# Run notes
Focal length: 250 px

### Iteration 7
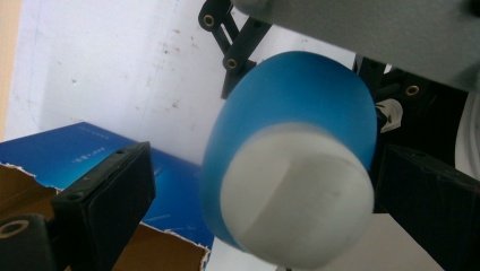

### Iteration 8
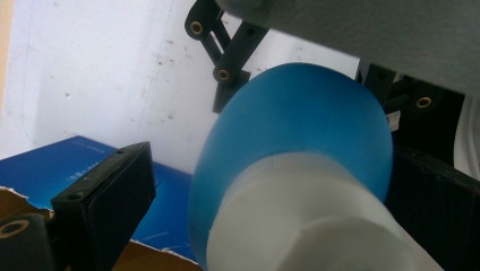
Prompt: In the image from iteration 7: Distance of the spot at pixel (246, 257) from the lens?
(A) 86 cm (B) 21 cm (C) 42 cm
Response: C

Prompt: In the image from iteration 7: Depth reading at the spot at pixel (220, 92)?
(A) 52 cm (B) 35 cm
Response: B

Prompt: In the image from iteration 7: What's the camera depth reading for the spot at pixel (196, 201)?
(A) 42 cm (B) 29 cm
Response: B

